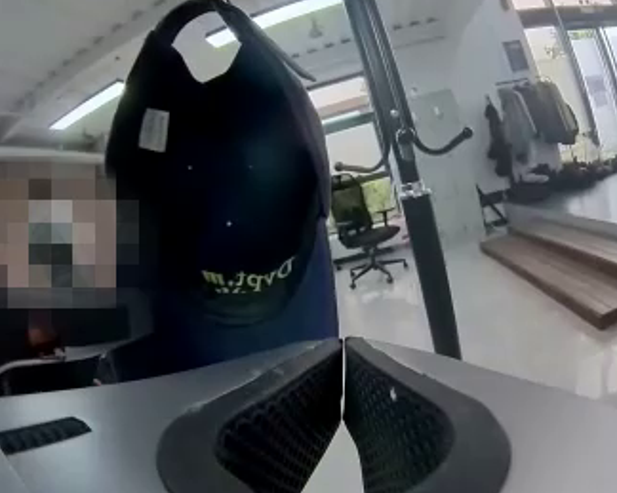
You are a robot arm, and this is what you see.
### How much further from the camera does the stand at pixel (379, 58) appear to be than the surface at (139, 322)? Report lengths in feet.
0.7 feet farther.

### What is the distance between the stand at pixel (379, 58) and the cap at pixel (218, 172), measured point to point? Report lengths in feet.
roughly 1.1 feet

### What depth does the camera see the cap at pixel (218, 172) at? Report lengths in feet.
I'd say 0.6 feet.

